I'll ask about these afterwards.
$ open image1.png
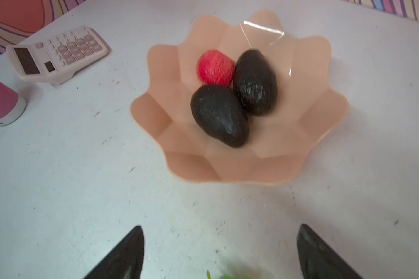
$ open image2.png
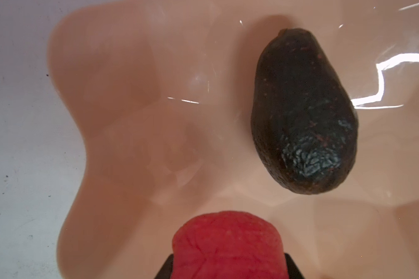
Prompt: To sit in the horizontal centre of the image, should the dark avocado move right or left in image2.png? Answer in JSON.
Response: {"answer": "left"}

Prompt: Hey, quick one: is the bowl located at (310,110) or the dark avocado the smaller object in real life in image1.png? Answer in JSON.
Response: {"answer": "dark avocado"}

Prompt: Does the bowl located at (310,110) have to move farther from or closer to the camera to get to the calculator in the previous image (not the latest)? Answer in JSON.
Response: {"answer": "farther"}

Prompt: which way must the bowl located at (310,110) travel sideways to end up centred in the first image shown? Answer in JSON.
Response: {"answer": "left"}

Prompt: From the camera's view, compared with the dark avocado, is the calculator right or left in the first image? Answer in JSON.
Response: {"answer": "left"}

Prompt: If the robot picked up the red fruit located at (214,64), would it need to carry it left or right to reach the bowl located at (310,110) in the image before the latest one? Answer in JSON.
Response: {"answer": "right"}

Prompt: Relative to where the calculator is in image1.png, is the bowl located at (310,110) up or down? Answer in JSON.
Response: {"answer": "down"}

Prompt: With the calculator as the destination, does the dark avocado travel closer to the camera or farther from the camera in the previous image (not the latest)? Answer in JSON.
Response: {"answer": "farther"}

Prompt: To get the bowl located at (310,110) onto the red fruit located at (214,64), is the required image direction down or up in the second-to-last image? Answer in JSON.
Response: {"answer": "up"}

